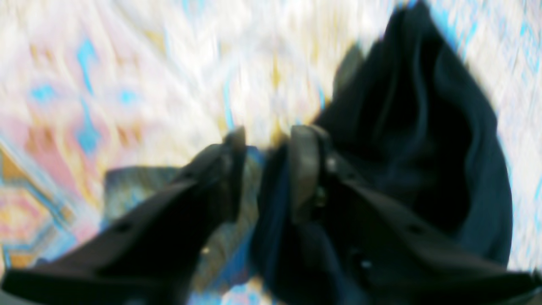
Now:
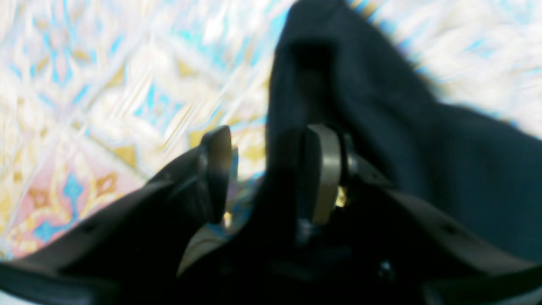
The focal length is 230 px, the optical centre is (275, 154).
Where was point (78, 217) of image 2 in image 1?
[91, 89]
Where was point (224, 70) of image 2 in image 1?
out of view
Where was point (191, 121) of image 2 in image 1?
[230, 29]
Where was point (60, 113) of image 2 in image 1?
out of view
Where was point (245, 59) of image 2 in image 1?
out of view
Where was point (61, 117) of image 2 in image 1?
out of view
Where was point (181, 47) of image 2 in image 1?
out of view
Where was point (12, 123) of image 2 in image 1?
out of view
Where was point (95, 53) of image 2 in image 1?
out of view
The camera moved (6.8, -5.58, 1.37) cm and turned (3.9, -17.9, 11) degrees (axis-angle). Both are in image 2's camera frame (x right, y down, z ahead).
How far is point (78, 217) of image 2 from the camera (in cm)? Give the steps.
Match in image 1: (91, 89)
Lens distortion: small
Without the rotation = (91, 89) rotated by (-3.9, 17.9, -11) degrees = (183, 139)
Disparity in x = 183 − 78 = 105 px
Pixels from centre = 183 − 275 = -92 px
Depth = (focal length × move right − pixels from centre × move ahead) ÷ disparity = (230 × 6.8 − (-92) × 1.37) ÷ 105 = (1564 − (-126.04)) ÷ 105 = 1690.04 ÷ 105 = 16.1 cm
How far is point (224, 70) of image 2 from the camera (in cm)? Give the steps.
Match in image 1: out of view, so can't triangulate
Depth by eye ≈ 17.6 cm
